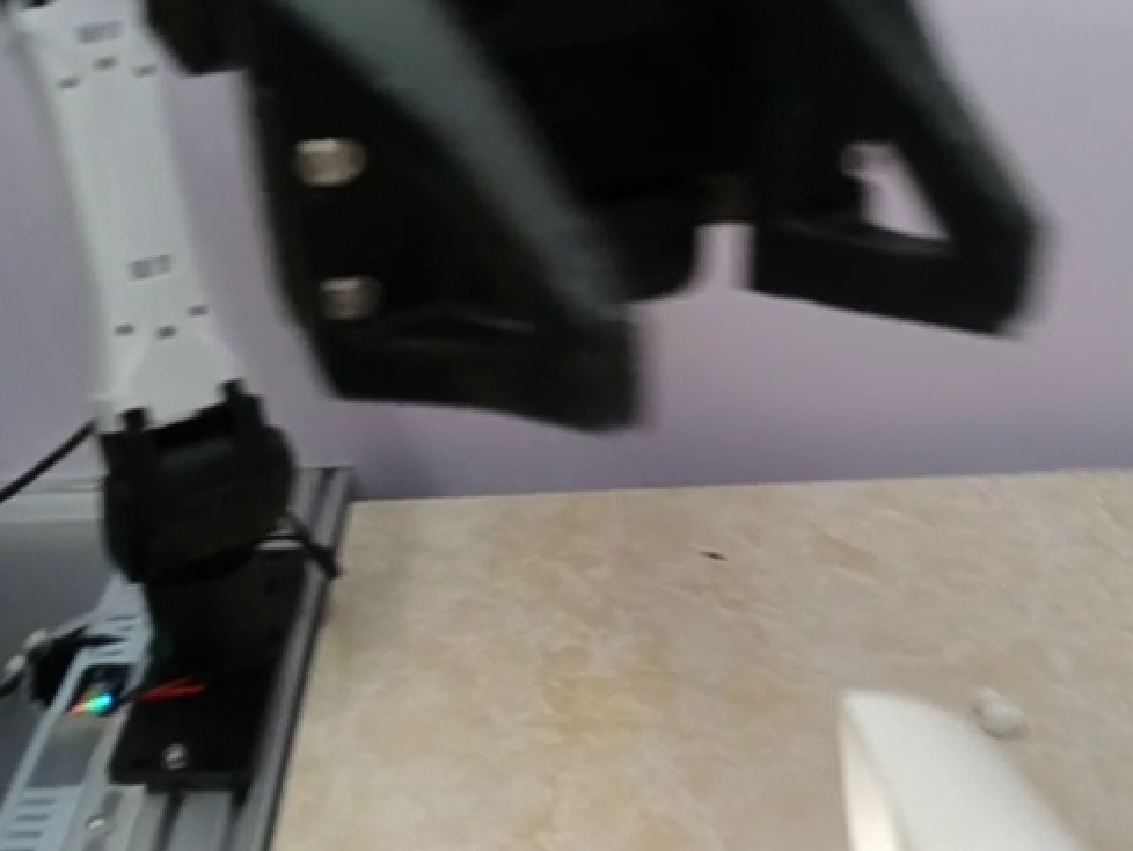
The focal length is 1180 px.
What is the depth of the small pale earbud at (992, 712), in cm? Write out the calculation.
Actual size ≈ 3.0 cm
Edges: (975, 699), (1024, 735)
Size in the image = √((1024 - 975)² + (735 - 699)²) = 61 px
Depth = focal length · actual size / size in the image = 1180 · 3.0 / 61 = 58.0 cm
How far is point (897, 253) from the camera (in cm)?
16.1
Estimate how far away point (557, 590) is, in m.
0.666
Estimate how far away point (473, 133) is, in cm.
13.0
